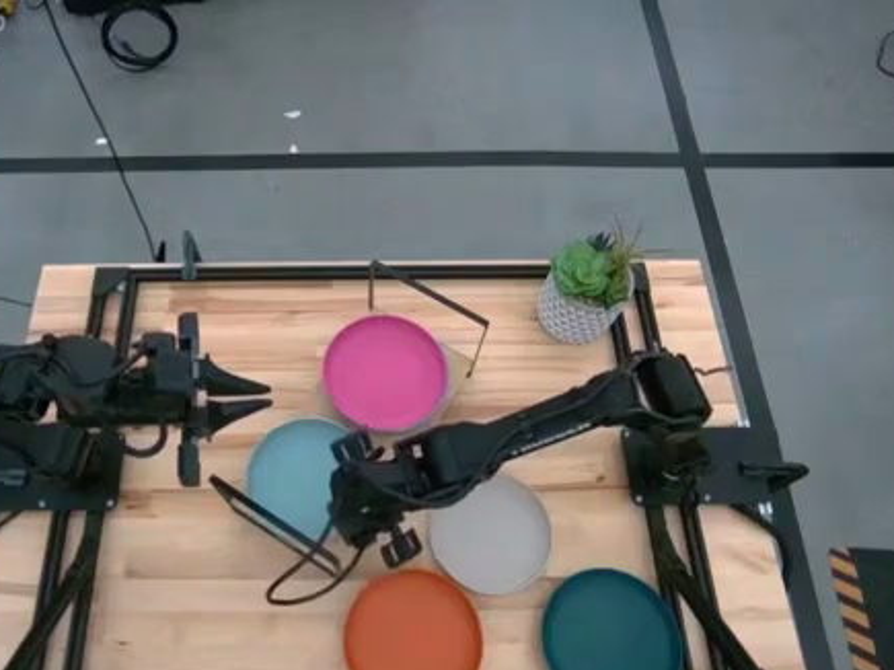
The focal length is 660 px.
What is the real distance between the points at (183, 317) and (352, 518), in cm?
31.8
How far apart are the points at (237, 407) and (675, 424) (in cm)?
45.1
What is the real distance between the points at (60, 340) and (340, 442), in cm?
38.2
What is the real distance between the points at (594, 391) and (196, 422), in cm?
41.0
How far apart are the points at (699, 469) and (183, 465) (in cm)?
69.9
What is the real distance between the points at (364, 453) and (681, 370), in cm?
39.5
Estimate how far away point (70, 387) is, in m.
0.573
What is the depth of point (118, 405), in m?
0.653
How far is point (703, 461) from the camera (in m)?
0.907
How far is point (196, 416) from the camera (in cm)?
66.7
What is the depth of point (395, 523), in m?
0.864
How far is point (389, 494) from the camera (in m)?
0.739
